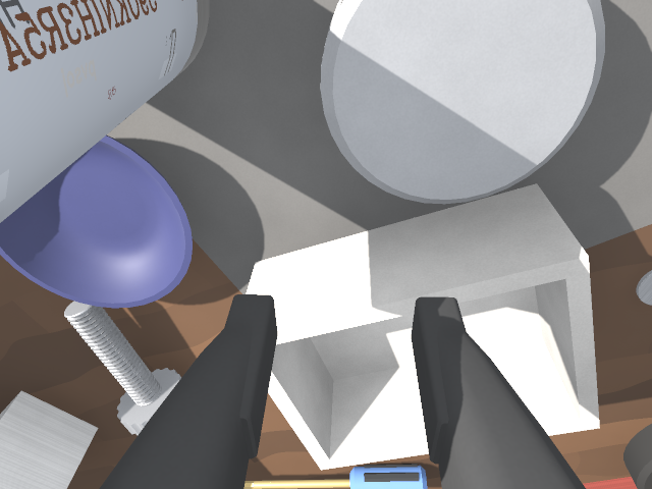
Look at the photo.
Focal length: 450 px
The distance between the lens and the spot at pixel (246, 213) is 0.208 metres.
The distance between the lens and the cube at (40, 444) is 0.285 metres.
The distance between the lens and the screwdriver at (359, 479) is 0.309 metres.
